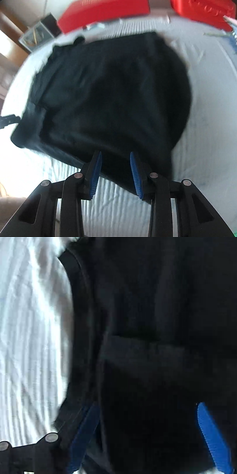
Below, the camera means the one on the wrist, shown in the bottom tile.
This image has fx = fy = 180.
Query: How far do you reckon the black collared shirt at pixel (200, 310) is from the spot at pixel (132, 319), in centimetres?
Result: ~7.2 centimetres
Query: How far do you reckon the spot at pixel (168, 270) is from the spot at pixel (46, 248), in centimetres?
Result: ~19.0 centimetres
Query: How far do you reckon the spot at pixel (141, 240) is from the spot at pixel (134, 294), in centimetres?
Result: ~9.1 centimetres
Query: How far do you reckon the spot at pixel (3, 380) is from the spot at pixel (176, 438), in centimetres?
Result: ~20.0 centimetres
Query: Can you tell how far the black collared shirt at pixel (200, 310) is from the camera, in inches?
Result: ~6.6 inches
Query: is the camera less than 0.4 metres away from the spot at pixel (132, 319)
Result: Yes
